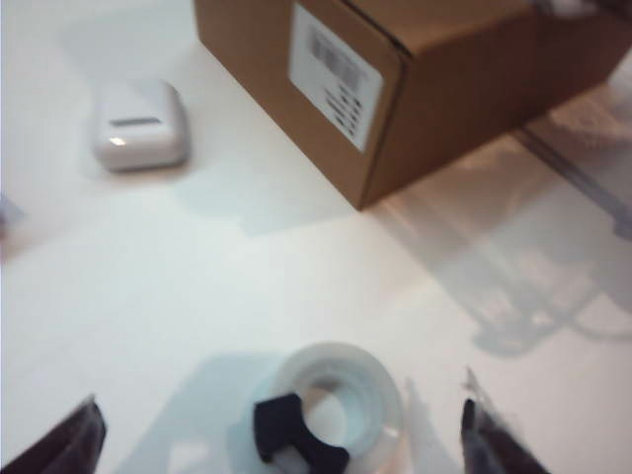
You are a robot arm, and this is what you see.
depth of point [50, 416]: 157 millimetres
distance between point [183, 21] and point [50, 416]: 257 millimetres
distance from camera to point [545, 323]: 204 millimetres
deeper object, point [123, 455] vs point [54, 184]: Point [54, 184]
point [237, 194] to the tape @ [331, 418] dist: 116 millimetres
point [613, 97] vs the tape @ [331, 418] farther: Point [613, 97]
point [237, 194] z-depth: 225 millimetres
